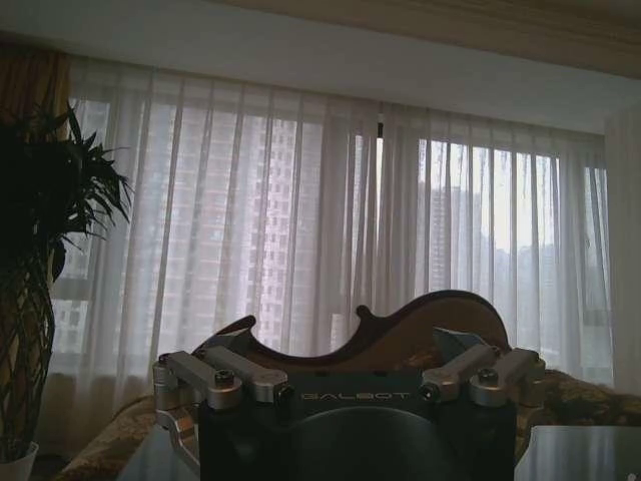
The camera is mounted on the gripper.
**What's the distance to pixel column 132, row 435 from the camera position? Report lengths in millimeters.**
1127 millimeters

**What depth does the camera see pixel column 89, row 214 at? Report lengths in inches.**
73.4 inches

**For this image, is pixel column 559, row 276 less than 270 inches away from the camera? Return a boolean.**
True

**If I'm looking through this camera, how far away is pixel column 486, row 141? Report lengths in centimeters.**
293.7 centimeters

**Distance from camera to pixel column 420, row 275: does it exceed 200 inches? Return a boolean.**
False

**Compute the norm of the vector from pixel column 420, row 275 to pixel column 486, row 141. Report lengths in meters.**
1.143 meters

